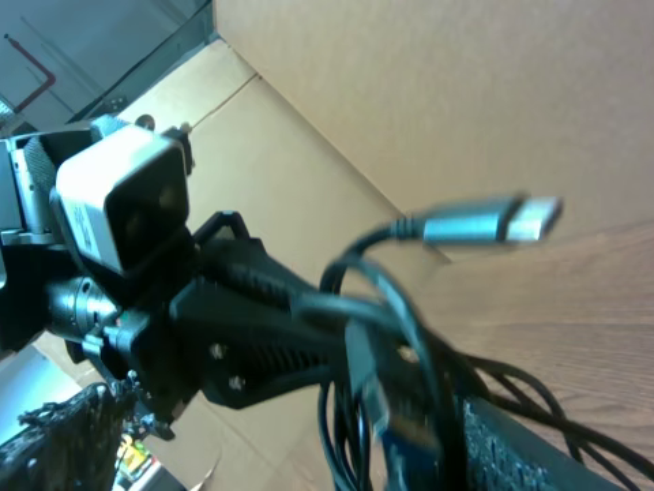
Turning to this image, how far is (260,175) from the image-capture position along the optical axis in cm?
103.1

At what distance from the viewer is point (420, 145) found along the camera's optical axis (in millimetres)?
784

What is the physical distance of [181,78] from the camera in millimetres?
1039

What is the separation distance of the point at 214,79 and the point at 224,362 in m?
1.005

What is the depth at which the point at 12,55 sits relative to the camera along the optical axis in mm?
2624

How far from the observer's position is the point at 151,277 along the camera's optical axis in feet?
0.627

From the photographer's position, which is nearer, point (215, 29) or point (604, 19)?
point (604, 19)

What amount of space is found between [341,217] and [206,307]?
89.0cm

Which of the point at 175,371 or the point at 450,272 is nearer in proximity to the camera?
the point at 175,371

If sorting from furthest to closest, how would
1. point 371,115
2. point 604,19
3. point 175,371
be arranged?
point 371,115, point 604,19, point 175,371

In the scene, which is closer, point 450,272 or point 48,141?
point 48,141

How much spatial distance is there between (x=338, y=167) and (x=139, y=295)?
919 mm

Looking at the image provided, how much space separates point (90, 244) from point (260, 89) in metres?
0.998

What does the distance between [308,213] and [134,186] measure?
899mm

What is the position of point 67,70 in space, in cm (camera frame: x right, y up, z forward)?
(-179.0, 121.0, 287.7)

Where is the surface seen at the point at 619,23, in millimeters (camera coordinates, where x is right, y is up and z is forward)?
(270, 206, 432)

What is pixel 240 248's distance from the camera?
0.661 ft

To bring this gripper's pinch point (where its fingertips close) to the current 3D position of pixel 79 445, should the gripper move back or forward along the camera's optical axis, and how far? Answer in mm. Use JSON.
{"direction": "back", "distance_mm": 23}

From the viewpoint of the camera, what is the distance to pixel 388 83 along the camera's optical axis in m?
0.715

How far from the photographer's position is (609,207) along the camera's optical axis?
609 millimetres

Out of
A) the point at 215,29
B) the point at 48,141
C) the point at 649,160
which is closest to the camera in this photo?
the point at 48,141

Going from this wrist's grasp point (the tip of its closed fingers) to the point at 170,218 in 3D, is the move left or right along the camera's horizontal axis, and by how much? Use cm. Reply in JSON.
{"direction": "left", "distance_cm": 5.4}

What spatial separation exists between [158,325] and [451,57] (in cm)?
55.3

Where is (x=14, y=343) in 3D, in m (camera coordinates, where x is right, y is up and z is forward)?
(-0.177, -0.055, 0.234)

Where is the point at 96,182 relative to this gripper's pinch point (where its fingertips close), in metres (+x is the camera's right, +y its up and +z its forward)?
(-0.066, 0.055, 0.042)

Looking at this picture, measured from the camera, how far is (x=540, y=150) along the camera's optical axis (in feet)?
2.009

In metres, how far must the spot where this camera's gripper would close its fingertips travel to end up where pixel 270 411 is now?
0.939
